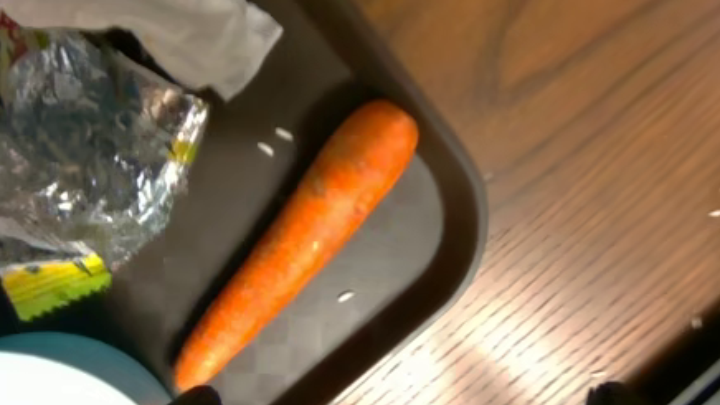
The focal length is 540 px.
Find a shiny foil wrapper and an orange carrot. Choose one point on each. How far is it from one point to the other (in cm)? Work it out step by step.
Shiny foil wrapper: pixel (70, 182), depth ≈ 17.3 cm
Orange carrot: pixel (367, 152), depth ≈ 18.9 cm
Difference in the image plane ≈ 9.6 cm
Depth difference = 18.9 − 17.3 = 1.6 cm
Total distance = √(difference in the image plane² + depth difference²) = √(9.6² + 1.6²) = 9.7 cm
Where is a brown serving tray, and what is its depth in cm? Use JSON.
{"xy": [405, 265], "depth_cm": 22.6}
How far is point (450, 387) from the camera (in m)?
0.24
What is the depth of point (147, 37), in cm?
16.8
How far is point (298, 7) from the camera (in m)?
0.20
